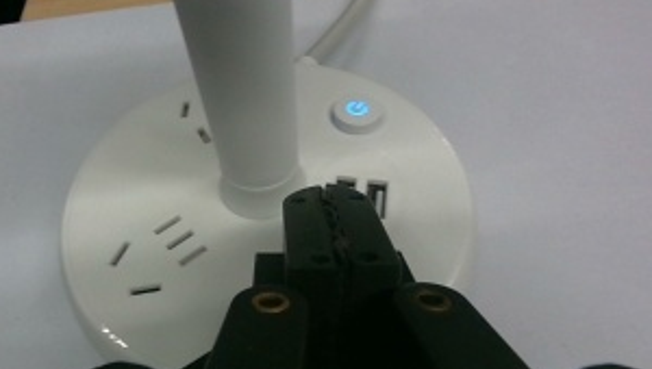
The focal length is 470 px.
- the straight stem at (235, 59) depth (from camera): 92 mm
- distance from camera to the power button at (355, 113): 149 mm
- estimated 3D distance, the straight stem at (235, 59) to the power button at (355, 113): 63 mm
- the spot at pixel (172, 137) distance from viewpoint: 146 mm
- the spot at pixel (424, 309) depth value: 72 mm
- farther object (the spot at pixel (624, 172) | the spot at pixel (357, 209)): the spot at pixel (624, 172)
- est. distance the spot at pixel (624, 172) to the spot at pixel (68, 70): 235 mm
